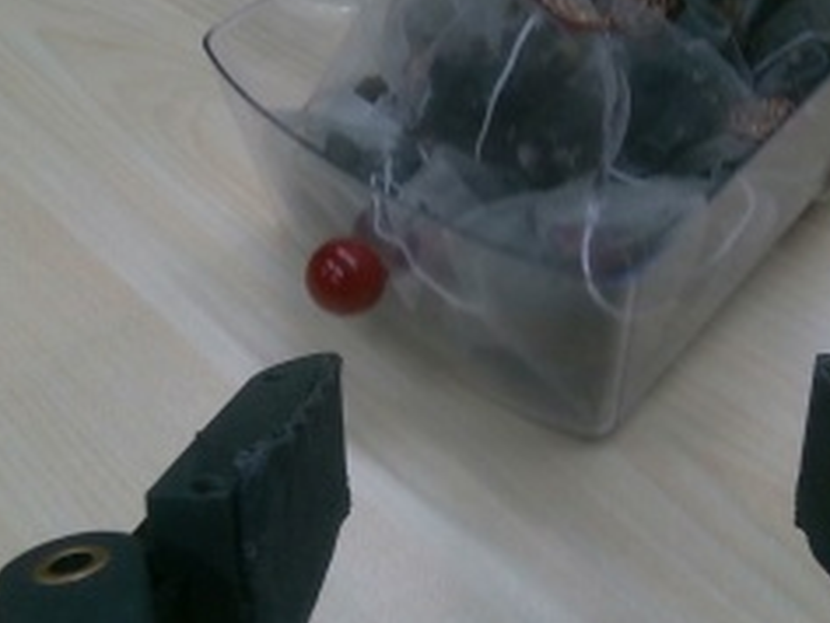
| the red knob aperture needed (mm) | 17 |
| the red knob depth from viewpoint (mm) | 164 |
